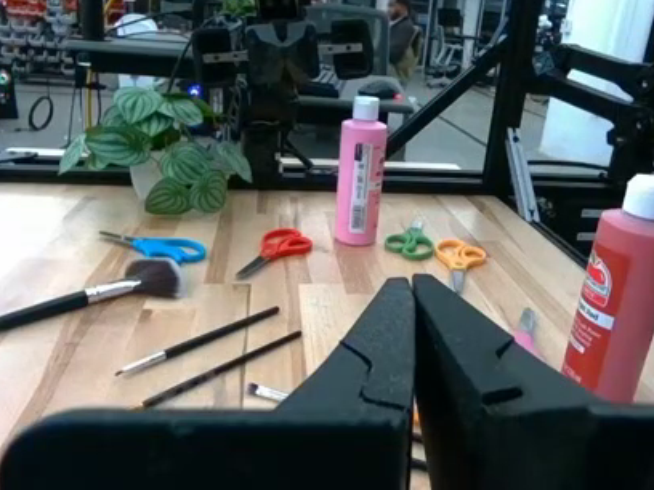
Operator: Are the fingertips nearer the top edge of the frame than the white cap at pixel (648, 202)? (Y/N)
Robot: N.
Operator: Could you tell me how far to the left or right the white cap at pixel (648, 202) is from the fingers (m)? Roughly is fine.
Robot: Right: 0.17 meters.
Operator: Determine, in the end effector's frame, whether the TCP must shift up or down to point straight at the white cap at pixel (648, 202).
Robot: Down.
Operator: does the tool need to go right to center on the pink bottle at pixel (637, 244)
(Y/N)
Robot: Y.
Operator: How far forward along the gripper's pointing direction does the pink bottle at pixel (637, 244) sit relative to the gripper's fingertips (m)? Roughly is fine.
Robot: Approx. 0.19 meters.
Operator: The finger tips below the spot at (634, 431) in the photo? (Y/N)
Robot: N.
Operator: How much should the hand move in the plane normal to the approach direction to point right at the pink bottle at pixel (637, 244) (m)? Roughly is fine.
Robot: Right: 0.16 meters and down: 0.07 meters.
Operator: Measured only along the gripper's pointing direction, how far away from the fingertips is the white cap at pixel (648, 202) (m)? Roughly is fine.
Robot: Approx. 0.20 meters.
